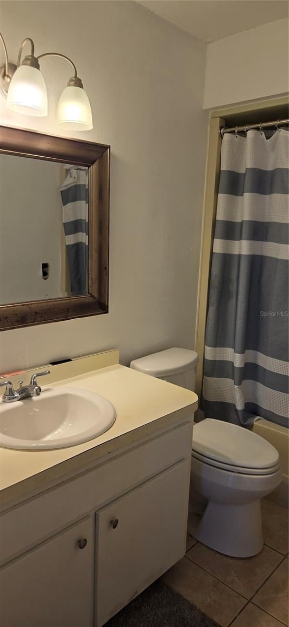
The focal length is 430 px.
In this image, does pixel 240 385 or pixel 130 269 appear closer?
pixel 130 269

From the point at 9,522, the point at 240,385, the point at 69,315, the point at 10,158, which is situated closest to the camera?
the point at 9,522

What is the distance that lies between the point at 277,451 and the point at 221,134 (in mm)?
1578

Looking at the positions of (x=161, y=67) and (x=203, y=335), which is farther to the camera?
(x=203, y=335)

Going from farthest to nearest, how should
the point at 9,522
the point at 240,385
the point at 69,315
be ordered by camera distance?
the point at 240,385, the point at 69,315, the point at 9,522

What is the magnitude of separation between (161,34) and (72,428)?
1.66m

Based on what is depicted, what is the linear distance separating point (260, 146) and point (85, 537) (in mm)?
1867

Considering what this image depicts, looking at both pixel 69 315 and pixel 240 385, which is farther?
pixel 240 385

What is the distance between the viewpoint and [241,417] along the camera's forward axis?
7.51ft

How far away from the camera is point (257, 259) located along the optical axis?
2234 millimetres

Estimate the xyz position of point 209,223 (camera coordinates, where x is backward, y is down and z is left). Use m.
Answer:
(-2.28, -0.48, -0.35)

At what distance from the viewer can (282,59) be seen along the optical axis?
1.84 meters

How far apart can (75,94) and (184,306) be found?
1.21 metres

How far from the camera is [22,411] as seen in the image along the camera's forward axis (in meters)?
1.40

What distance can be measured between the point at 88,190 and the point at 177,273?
711mm

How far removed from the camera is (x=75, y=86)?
1398mm

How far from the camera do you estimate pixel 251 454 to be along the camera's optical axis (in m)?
1.78

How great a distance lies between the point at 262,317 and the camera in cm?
226

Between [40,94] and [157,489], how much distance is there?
131 centimetres

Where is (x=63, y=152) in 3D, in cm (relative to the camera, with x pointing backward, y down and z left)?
(-154, -58, 29)

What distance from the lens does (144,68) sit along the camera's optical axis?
70.9 inches

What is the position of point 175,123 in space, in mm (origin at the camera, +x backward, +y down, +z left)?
(-2006, -886, -145)

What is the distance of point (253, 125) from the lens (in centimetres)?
210
